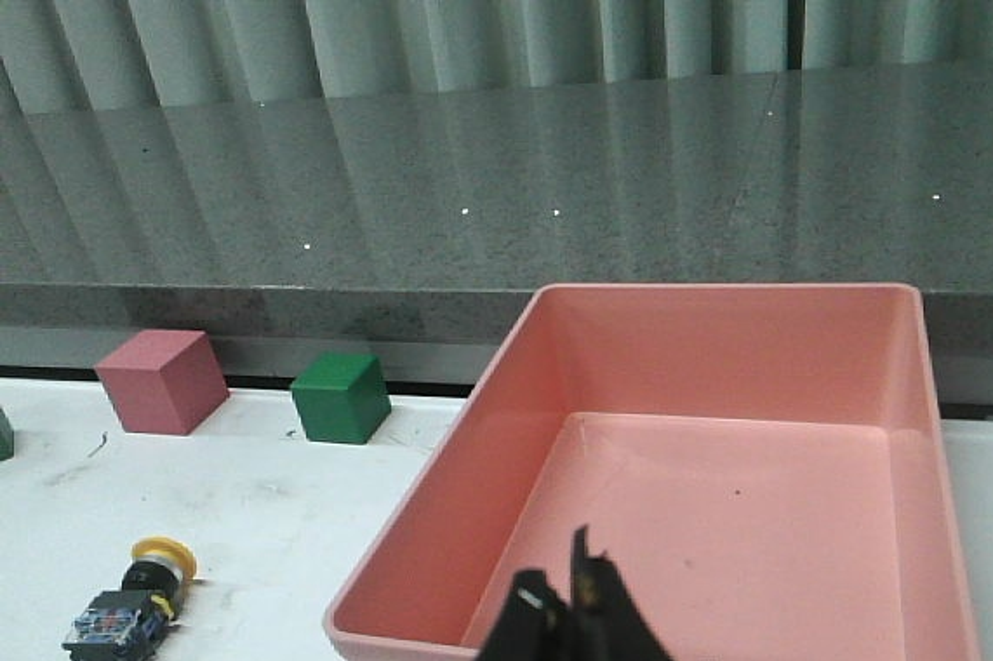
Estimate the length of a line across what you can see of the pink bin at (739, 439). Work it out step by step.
Actual span ≈ 24.0 cm
Edges: (421, 475), (964, 572)
Apparent span = √((964 - 421)² + (572 - 475)²) = 552 px
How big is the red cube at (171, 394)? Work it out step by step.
Actual span ≈ 9.3 cm
Edges: (141, 332), (189, 432)
Apparent span = √((189 - 141)² + (432 - 332)²) = 111 px
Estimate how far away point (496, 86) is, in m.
1.182
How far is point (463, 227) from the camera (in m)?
0.714
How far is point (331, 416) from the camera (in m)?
0.623
